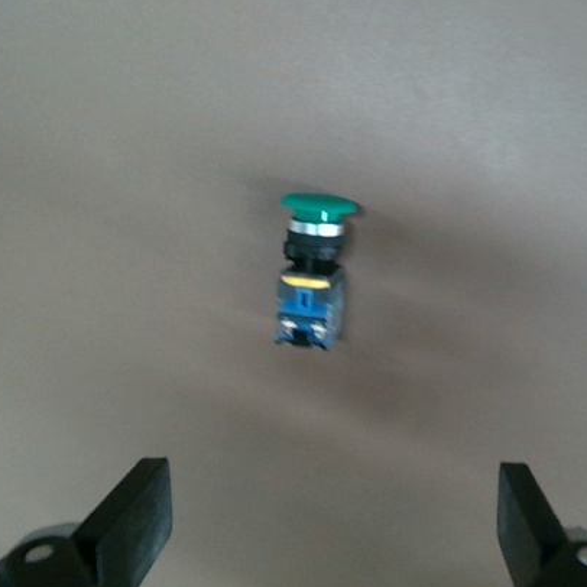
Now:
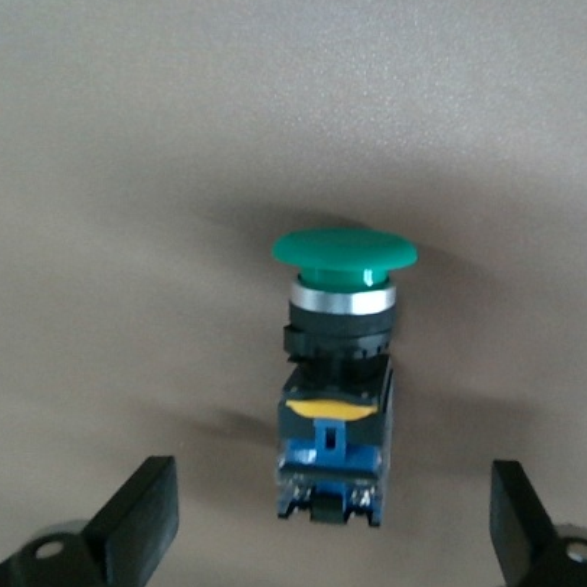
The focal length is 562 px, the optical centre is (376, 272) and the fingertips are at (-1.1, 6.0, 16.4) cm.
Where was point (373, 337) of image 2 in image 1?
[329, 249]
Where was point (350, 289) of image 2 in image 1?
[317, 222]
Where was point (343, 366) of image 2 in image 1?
[313, 263]
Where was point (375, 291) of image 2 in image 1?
[330, 224]
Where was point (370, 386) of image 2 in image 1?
[326, 275]
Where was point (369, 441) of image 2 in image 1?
[324, 301]
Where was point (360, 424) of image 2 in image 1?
[319, 292]
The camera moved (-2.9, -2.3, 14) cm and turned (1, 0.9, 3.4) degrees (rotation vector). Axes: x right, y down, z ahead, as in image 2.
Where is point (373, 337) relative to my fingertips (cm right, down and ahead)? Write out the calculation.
Same point in image 1: (329, 249)
Lens distortion: small
Without the rotation = (329, 249) rotated by (-1, -0.9, -3.4) degrees = (319, 262)
Parallax in y = 262 - 337 = -75 px
Pixels from centre = 262 - 272 = -10 px
Depth = (focal length · move down - pixels from centre · move ahead) / parallax = (562 · (-2.3) - (-10) · 14) / (-75) = (-1292.6 - (-140)) / (-75) = -1152.6 / (-75) = 15.4 cm
Right of the camera = (x - centre x) · depth / focal length = (373 - 376) · 15.4 / 562 = -0.1 cm
Down from the camera = (y - centre y) · depth / focal length = (337 - 272) · 15.4 / 562 = 1.8 cm
Offset = (right, down, depth) - fingertips = (-0.1, 1.8, 15.4) - (-1.1, 6.0, 16.4) = (1.0, -4.2, -1.0) cm
Between the fingers? no
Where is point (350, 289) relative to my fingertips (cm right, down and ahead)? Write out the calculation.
Same point in image 1: (317, 222)
Lens distortion: small
Without the rotation = (317, 222) rotated by (-1, -0.9, -3.4) degrees = (306, 236)
Parallax in y = 236 - 289 = -53 px
Pixels from centre = 236 - 272 = -36 px
Depth = (focal length · move down - pixels from centre · move ahead) / parallax = (562 · (-2.3) - (-36) · 14) / (-53) = (-1292.6 - (-504)) / (-53) = -788.6 / (-53) = 14.9 cm
Right of the camera = (x - centre x) · depth / focal length = (350 - 376) · 14.9 / 562 = -0.7 cm
Down from the camera = (y - centre y) · depth / focal length = (289 - 272) · 14.9 / 562 = 0.5 cm
Offset = (right, down, depth) - fingertips = (-0.7, 0.5, 14.9) - (-1.1, 6.0, 16.4) = (0.4, -5.5, -1.5) cm
Between the fingers? no
